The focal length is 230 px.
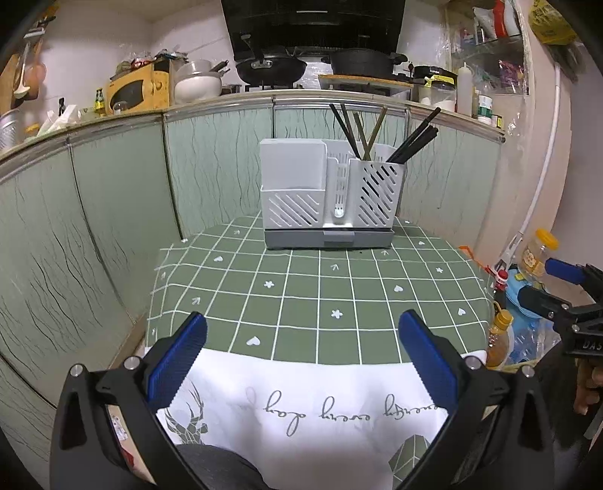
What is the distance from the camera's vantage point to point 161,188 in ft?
2.56

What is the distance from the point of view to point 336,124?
672 millimetres

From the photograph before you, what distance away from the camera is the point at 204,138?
72.4 cm

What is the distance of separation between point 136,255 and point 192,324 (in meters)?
0.79

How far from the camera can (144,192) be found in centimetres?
68.1

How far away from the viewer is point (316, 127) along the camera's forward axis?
26.98 inches

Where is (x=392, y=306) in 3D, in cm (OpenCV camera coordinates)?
(12.6, 7.7, 29.6)

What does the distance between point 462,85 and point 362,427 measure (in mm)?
1072

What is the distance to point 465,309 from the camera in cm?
28.1

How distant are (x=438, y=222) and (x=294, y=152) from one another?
2.329ft

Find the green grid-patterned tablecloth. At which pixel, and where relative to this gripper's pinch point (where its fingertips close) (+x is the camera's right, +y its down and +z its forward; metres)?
(302, 294), offset (0.001, 0.026, 0.186)

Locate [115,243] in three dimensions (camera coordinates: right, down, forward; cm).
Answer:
(-58.9, -2.2, 55.9)

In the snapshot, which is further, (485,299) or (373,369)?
(485,299)

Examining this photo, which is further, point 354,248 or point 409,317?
point 354,248

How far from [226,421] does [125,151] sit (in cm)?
79.3

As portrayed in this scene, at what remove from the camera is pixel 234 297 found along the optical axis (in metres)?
0.31

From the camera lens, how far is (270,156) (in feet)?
1.15

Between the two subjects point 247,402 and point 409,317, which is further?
point 247,402
